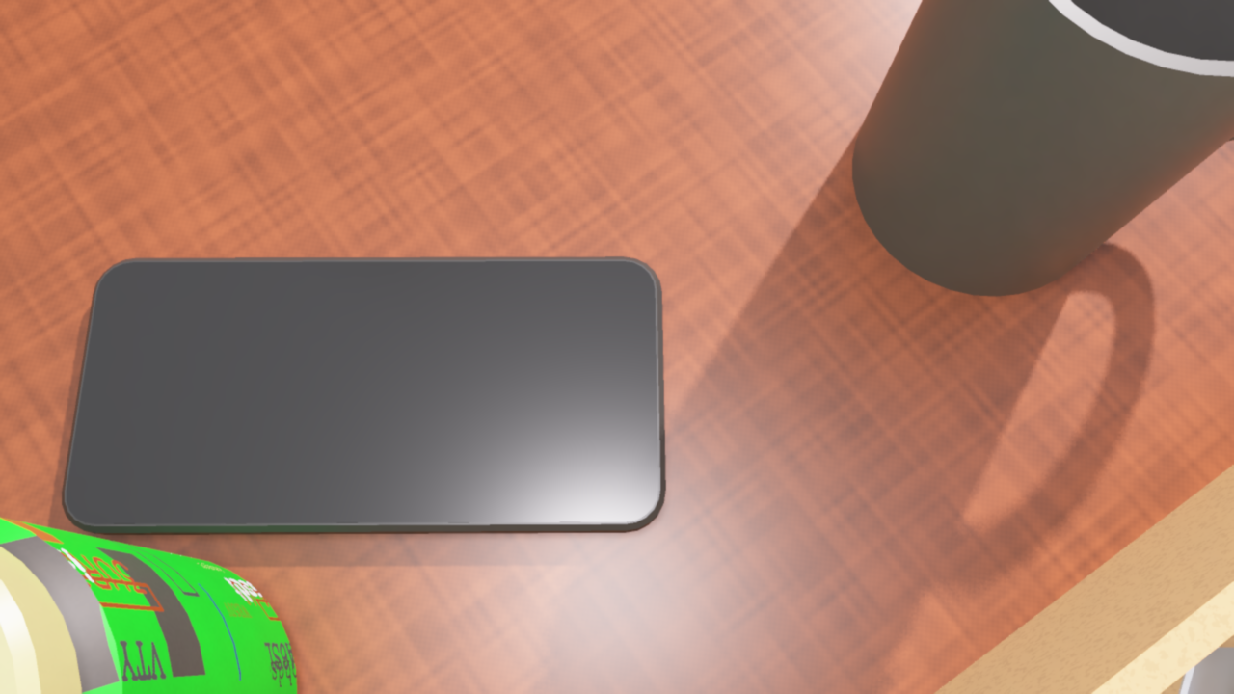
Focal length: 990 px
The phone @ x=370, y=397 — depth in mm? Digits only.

258

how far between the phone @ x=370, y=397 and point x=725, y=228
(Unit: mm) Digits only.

108

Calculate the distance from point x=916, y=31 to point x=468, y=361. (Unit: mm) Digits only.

136

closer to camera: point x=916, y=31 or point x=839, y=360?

point x=916, y=31

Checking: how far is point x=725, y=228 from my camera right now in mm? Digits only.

281

